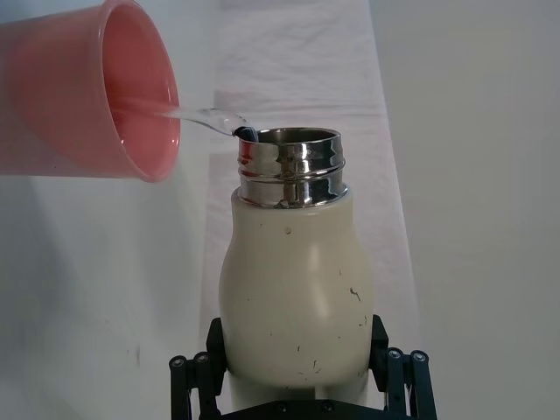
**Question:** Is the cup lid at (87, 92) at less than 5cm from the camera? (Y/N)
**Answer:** N.

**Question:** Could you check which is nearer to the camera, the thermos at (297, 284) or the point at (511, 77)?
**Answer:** The thermos at (297, 284).

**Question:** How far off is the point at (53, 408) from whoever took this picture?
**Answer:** 187mm.

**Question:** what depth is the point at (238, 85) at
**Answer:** 657mm.

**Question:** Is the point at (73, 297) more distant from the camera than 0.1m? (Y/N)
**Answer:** Y.

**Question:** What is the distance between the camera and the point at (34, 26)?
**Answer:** 110mm.

